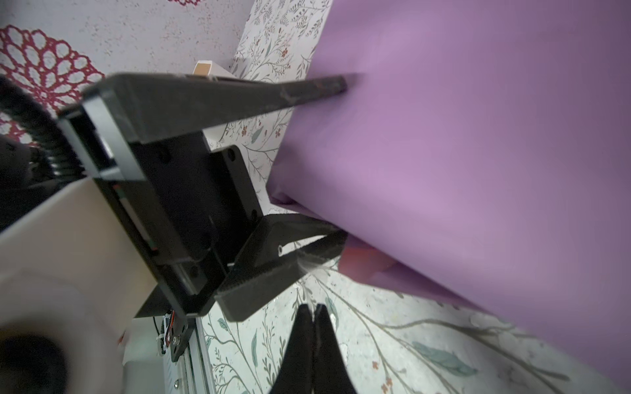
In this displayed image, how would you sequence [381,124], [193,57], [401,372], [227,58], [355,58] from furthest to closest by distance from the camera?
[227,58] → [193,57] → [401,372] → [355,58] → [381,124]

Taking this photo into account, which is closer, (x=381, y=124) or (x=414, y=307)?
(x=381, y=124)

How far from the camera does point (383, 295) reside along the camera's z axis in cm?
13.6

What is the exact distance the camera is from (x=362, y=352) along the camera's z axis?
136mm

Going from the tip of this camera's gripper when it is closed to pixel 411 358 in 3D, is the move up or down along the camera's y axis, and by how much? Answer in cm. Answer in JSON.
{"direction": "down", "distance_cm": 3.3}

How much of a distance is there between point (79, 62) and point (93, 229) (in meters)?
0.587

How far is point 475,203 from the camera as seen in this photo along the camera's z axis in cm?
4.3

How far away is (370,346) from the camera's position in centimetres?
13.4

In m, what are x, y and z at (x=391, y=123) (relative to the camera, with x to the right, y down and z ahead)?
(0.023, -0.018, 0.064)

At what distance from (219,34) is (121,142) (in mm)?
613

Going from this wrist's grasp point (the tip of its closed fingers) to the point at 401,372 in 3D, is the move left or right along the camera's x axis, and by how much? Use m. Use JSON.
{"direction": "right", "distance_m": 0.048}

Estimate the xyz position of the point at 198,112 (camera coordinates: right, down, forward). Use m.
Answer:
(-0.040, -0.025, 0.076)

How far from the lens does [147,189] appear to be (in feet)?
0.271

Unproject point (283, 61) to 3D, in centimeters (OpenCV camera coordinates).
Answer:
(-4.4, -17.5, 31.7)

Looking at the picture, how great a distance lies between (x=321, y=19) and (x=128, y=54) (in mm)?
463

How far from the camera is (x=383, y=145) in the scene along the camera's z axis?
0.063 metres

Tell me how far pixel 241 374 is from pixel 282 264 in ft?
0.618

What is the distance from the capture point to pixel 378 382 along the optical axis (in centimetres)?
12.6

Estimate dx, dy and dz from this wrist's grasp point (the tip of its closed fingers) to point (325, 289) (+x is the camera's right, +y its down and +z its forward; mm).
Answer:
(10, 19, 74)

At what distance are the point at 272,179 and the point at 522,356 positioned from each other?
127mm

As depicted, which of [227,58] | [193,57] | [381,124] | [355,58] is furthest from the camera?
[227,58]

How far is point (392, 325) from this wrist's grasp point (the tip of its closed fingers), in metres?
0.061

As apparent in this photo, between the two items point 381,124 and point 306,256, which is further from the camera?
point 306,256

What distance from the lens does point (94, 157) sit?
8.4cm

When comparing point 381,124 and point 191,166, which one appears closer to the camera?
point 381,124

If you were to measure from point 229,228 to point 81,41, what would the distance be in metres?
0.586

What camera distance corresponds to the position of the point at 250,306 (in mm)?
103
